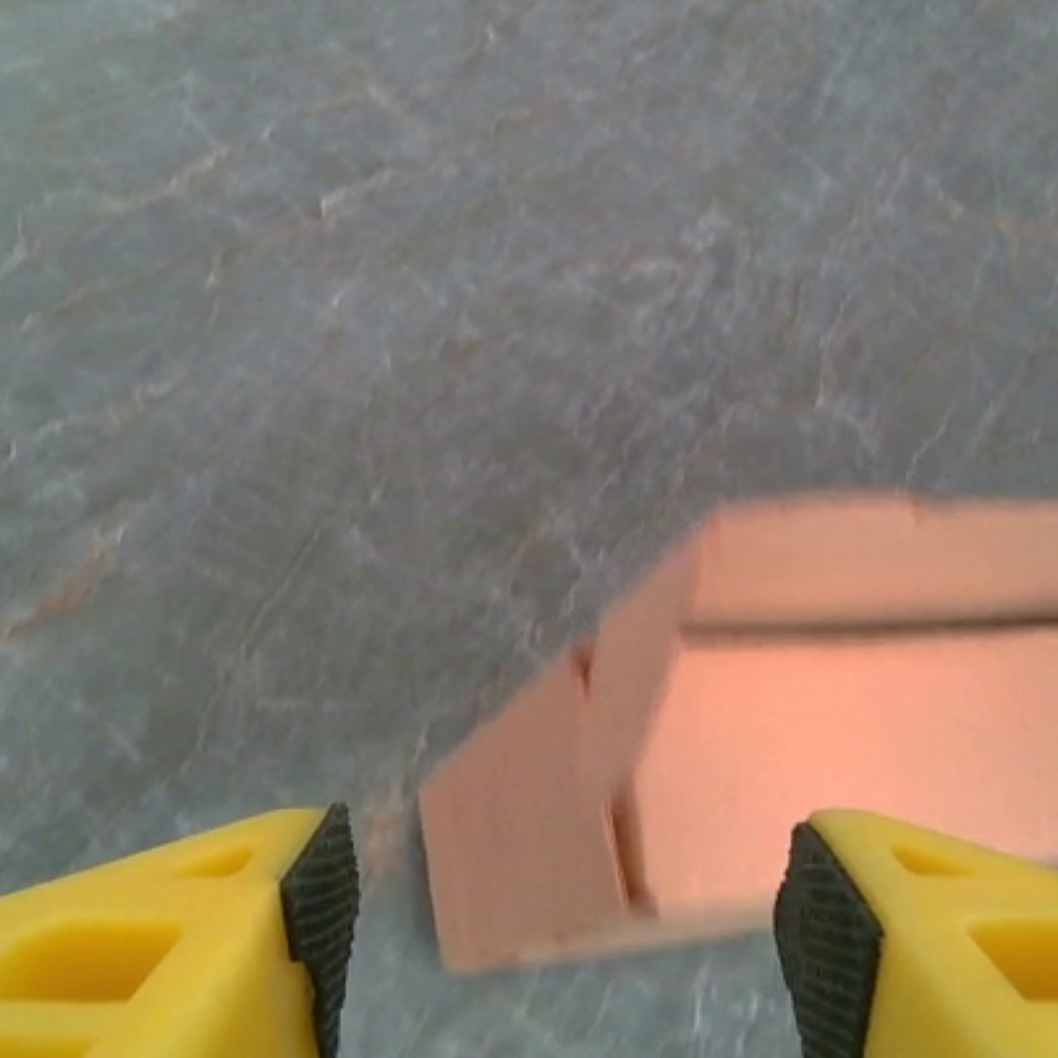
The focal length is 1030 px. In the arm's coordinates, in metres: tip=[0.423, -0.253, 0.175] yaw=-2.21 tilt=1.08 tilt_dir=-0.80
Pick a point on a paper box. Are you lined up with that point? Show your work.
Paper box: at (912, 724)
Spot straight below the gripper: (365, 1043)
Gap right in the image ≈ 0.072 m
Gap up in the image ≈ 0.037 m
Image right, in the arm's axes = (cos(yaw), sin(yaw)) = (cos(-2.21), sin(-2.21)) = (-0.597, -0.803)
Image up, in the arm's axes = (-sin(yaw), cos(yaw)) = (0.803, -0.597)
Move = gap right × image right + gap up × image up = 0.072 × (-0.597, -0.803) + 0.037 × (0.803, -0.597) = (-0.013, -0.080) m
Goal = tip + move = (0.423, -0.253) + (-0.013, -0.080) = (0.410, -0.333) m
Distance to move = √((-0.013)² + (-0.080)²) = 0.081 m
Lined up (within 0.02 m)? 0.081 ≥ 0.02, so no
